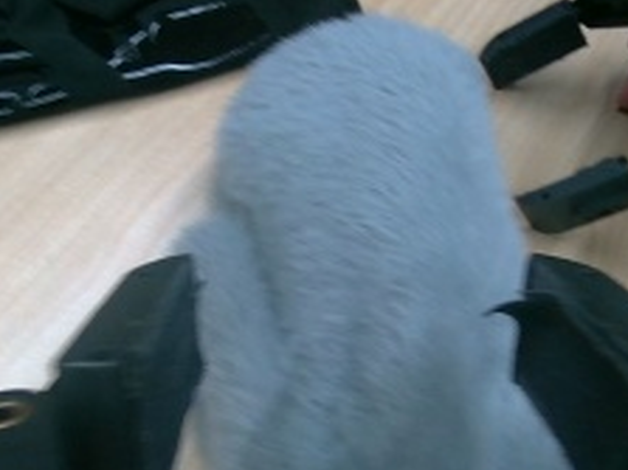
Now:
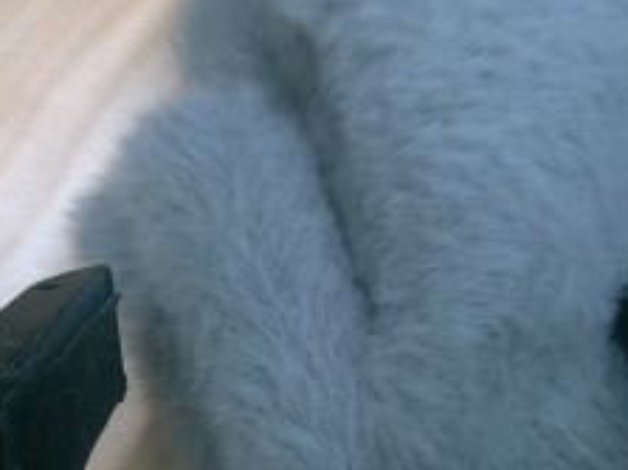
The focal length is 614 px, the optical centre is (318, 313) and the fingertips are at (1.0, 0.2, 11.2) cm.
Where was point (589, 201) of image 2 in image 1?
[431, 293]
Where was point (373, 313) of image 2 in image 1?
[302, 361]
